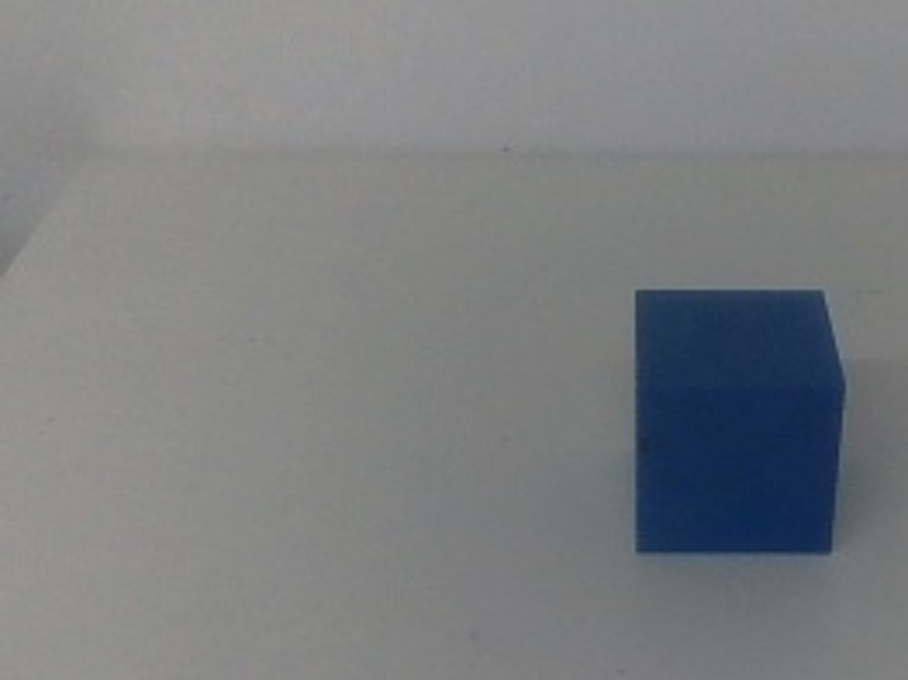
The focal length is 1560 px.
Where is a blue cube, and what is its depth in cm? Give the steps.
Pixel: (740, 422)
Edges: (740, 291), (740, 554)
Apparent span = 554 - 291 = 263 px
Actual span: about 6.7 cm
Depth = focal length * actual span / apparent span = 1560 * 6.7 / 263 = 39.7 cm
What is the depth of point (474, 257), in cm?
54.9
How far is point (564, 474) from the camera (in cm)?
43.2
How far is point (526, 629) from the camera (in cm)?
37.5
